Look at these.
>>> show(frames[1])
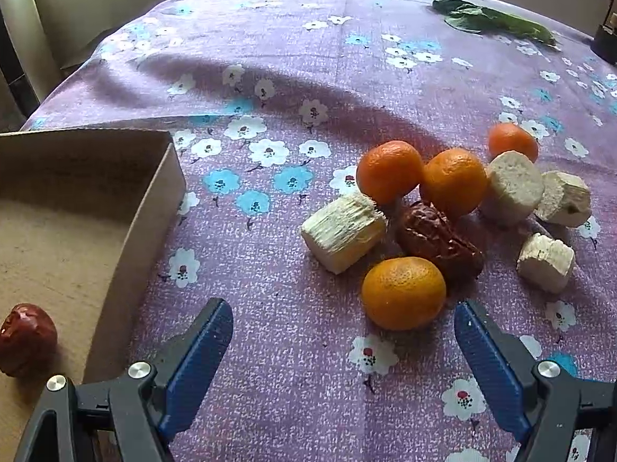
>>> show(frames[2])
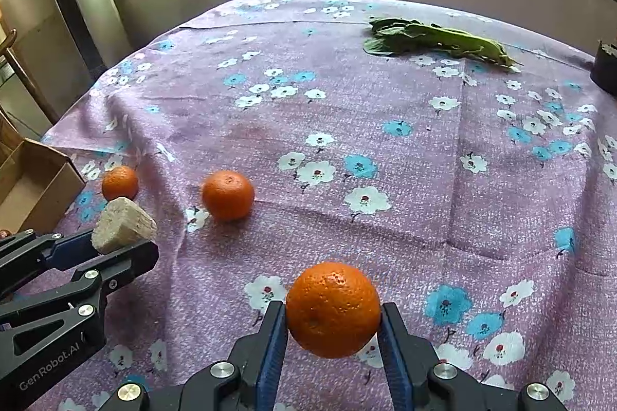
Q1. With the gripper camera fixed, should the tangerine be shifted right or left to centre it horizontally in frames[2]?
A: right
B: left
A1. A

